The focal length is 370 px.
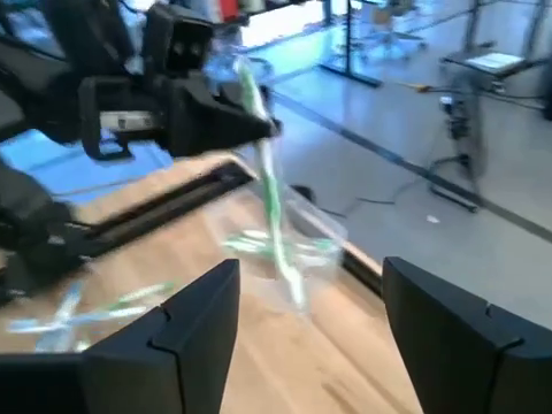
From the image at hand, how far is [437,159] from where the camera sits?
220.6cm

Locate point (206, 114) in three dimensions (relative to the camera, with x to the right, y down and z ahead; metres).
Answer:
(-0.050, -0.067, 0.270)

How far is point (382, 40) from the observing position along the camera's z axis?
3.685 metres

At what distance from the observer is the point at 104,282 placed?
592 mm

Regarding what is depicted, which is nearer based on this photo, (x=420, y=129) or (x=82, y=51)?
(x=82, y=51)

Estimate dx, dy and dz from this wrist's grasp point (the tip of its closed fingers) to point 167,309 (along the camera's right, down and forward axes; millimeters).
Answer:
(-33, 1, -37)

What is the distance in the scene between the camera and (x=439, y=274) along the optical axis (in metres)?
1.575

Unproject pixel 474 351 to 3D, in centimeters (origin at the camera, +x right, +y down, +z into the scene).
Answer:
(3.4, 2.5, 6.3)

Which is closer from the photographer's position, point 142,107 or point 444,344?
point 444,344

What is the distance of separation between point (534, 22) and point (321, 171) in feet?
6.510

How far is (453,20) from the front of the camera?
4.214 m

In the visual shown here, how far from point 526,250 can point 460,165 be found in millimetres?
478

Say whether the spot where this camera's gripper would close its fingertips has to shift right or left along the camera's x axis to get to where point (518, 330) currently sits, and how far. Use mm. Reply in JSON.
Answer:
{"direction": "right", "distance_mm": 29}

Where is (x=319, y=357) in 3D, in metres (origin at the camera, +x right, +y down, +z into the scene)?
(0.053, 0.185, 0.457)

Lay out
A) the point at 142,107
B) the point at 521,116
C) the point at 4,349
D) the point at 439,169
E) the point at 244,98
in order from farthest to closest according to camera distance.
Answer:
the point at 521,116 > the point at 439,169 > the point at 4,349 > the point at 244,98 > the point at 142,107

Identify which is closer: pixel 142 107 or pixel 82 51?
pixel 142 107

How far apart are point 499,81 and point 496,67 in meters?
0.108

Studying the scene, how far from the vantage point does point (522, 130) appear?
235.1cm

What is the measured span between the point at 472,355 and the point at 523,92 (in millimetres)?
3335

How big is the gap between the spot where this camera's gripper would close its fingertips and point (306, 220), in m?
0.472

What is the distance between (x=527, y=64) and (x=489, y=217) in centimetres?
179.8

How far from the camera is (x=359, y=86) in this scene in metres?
3.148

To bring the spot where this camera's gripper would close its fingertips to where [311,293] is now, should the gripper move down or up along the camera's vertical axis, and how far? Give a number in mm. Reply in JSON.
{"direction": "down", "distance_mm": 106}

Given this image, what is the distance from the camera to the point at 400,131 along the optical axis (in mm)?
2503

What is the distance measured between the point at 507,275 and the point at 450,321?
1752 mm

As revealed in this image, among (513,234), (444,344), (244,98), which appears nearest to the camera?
(444,344)

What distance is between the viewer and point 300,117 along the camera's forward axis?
2.831 meters
